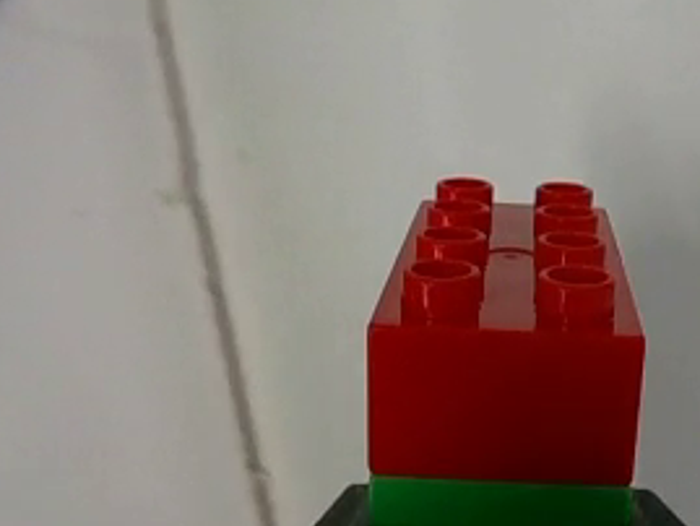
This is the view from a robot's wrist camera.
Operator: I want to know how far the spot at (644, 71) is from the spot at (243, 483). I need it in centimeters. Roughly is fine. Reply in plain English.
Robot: 18 centimetres
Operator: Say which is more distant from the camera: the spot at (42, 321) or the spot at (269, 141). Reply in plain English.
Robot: The spot at (42, 321), by depth.
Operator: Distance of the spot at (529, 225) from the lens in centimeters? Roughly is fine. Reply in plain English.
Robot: About 16 centimetres from the camera.
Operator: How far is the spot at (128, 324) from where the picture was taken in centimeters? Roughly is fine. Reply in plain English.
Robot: Roughly 38 centimetres from the viewpoint.
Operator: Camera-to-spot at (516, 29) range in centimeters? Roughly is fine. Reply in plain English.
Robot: 29 centimetres.
